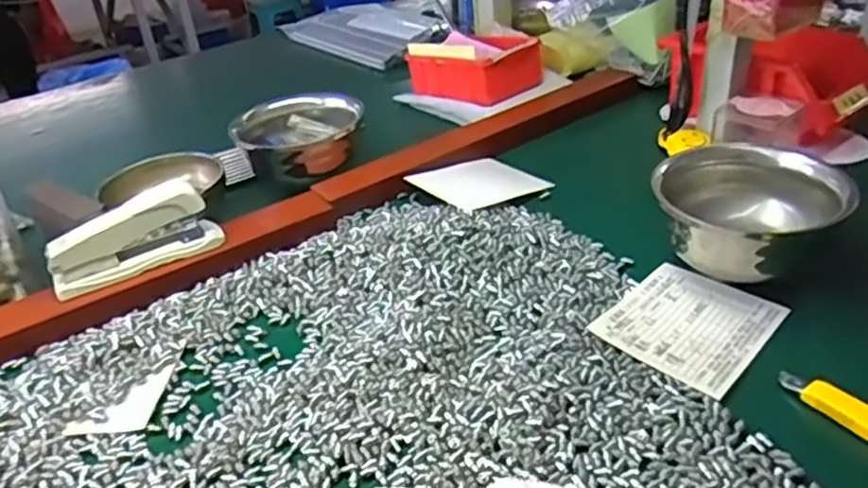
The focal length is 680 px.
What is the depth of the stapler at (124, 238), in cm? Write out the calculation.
Endpoints: (53, 286), (221, 227)
Real size ≈ 13.5 cm
Size in the image = √((221 − 53)² + (286 − 227)²) = 178 px
Depth = focal length × real size / size in the image = 680 × 13.5 / 178 = 51.6 cm
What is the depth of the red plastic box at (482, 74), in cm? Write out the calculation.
Endpoints: (411, 87), (541, 59)
Real size ≈ 15.5 cm
Size in the image = √((541 − 411)² + (87 − 59)²) = 133 px
Depth = focal length × real size / size in the image = 680 × 15.5 / 133 = 79.2 cm
